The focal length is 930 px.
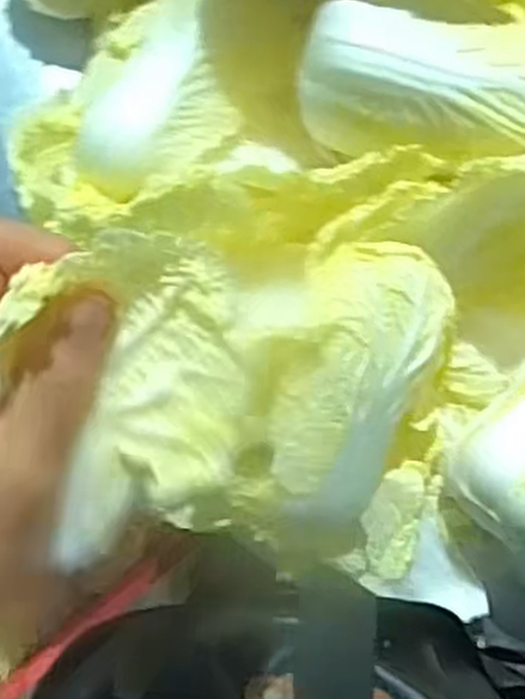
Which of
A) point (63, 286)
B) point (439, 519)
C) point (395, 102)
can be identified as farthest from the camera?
point (439, 519)

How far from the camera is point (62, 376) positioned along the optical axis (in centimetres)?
24.0

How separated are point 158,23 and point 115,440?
0.377 metres

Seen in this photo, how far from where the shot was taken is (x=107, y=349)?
24.6 cm

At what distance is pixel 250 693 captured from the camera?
366mm

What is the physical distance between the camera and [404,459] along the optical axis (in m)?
0.546

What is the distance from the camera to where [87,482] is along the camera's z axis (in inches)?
9.77

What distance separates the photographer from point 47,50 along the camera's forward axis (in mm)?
608

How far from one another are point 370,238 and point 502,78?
0.106 meters

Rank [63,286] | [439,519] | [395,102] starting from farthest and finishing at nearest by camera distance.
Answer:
[439,519], [395,102], [63,286]

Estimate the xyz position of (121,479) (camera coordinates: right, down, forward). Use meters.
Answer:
(-0.037, 0.034, 0.249)

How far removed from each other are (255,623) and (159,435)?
0.169 m

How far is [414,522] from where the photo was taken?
545 millimetres

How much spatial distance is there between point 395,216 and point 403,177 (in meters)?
0.021

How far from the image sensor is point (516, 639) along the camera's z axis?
0.551 m

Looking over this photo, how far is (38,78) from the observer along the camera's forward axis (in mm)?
607

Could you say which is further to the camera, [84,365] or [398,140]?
[398,140]

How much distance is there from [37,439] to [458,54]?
32.5 centimetres

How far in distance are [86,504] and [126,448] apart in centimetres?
1.8

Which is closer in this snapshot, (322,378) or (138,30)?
(322,378)

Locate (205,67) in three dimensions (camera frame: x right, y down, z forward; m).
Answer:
(-0.033, -0.163, 0.539)

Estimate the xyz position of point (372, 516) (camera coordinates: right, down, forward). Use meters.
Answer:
(0.064, 0.097, 0.538)
